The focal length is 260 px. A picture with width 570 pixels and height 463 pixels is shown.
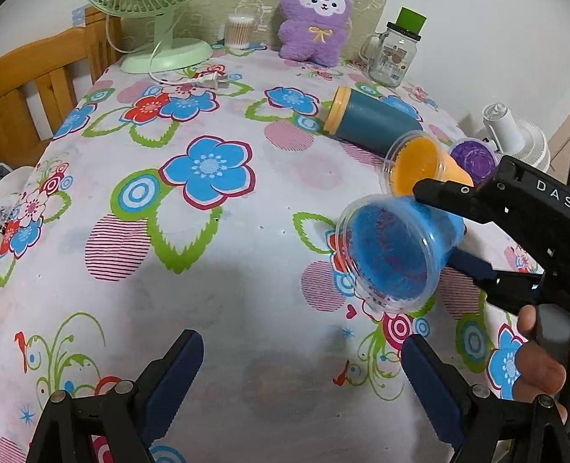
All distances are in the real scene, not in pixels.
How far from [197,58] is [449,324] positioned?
515 mm

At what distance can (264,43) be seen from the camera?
0.48 meters

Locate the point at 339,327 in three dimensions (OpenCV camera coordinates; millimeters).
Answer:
(36, 63, 162)

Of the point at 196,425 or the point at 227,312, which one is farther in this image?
the point at 227,312

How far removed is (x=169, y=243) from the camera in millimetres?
175

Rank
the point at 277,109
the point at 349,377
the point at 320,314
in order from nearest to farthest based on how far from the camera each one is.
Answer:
the point at 349,377 → the point at 320,314 → the point at 277,109

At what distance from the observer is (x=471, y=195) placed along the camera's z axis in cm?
11.7

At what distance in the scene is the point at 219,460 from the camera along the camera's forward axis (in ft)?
0.33

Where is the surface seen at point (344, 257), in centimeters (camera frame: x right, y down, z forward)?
(4.5, 2.0, 19.6)

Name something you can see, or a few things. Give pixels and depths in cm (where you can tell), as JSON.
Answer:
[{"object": "blue cup", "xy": [392, 257]}, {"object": "desk", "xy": [212, 304], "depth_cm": 15.7}, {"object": "purple cup", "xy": [474, 158], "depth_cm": 28.4}, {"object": "teal tumbler", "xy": [371, 120], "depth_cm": 25.2}, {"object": "plush toy", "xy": [315, 17]}, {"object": "fan", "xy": [157, 13]}]

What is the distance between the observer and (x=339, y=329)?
0.530 feet

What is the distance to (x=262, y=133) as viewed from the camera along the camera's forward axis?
26.7cm

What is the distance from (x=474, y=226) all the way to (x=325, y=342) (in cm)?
24.1

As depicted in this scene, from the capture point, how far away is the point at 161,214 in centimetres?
18.8

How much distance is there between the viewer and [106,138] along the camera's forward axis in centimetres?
23.0

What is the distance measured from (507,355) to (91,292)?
0.36 m

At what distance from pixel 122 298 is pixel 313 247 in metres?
0.14

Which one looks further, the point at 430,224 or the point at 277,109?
the point at 277,109
